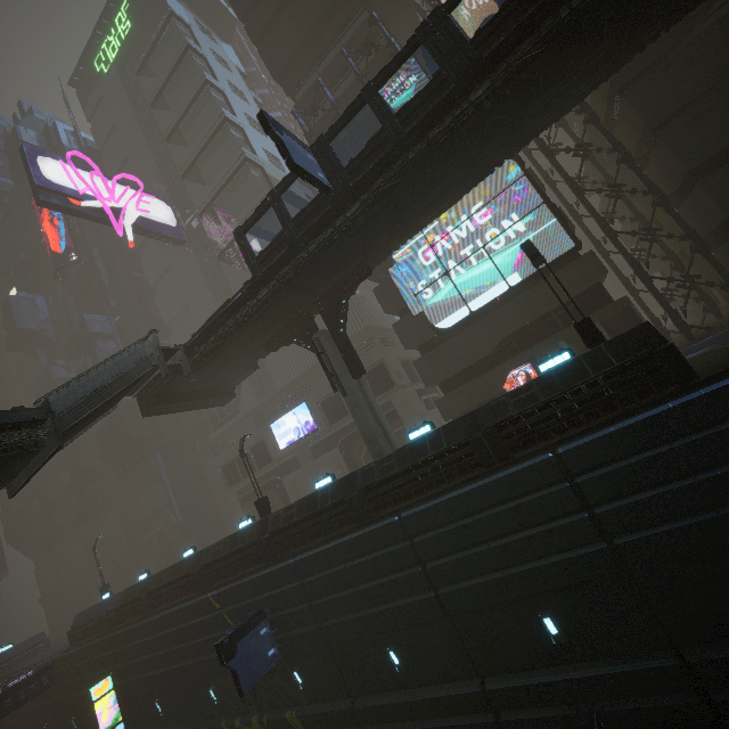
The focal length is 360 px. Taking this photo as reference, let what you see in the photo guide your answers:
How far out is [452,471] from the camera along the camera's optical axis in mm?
13164

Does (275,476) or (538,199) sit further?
(275,476)

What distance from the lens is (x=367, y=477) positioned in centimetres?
1521

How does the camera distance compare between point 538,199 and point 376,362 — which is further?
point 376,362

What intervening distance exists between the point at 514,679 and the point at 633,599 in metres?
4.80

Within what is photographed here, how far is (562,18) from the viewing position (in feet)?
37.8

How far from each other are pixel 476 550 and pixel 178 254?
4547 cm

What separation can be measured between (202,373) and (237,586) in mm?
11586

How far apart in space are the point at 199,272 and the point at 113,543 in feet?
132

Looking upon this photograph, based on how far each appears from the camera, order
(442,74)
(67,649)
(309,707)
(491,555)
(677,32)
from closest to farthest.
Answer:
(491,555), (442,74), (309,707), (677,32), (67,649)

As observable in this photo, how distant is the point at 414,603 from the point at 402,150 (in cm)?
1699

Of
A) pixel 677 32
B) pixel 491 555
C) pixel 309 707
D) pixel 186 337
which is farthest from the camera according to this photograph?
pixel 186 337

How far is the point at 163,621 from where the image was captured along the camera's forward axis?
21.0 metres

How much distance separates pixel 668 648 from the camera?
32.8 feet

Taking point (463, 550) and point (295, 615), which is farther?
point (295, 615)

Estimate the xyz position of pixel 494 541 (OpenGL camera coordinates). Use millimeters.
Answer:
(4319, -5865, -12070)

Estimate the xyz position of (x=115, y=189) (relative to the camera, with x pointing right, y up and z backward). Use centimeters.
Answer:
(-2610, 1833, -3822)

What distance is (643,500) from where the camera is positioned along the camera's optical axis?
10039 millimetres

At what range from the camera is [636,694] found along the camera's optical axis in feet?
33.4

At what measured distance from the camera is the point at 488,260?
71.9 feet

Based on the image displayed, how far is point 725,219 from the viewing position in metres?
18.3

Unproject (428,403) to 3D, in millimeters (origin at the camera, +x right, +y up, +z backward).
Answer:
(5998, -3662, -33969)

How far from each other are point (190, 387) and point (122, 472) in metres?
32.3
